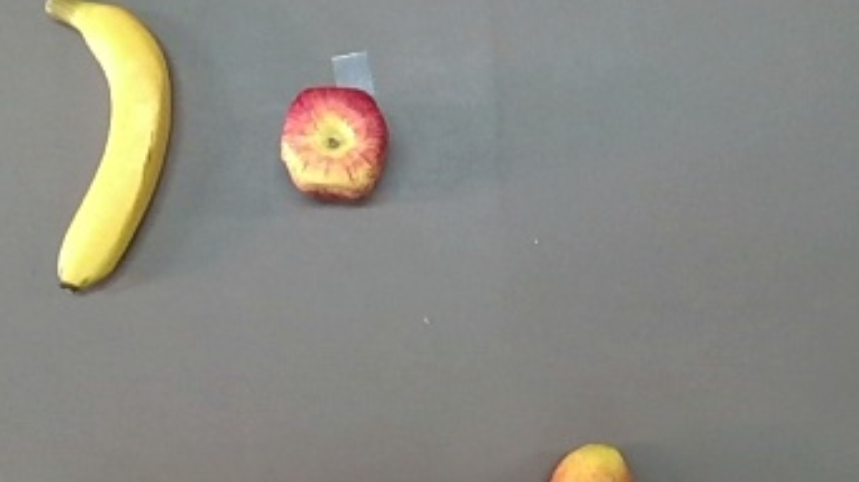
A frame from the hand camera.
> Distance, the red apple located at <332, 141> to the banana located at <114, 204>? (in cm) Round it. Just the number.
15
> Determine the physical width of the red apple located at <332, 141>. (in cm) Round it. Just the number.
6
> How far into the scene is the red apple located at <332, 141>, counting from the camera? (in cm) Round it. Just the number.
59
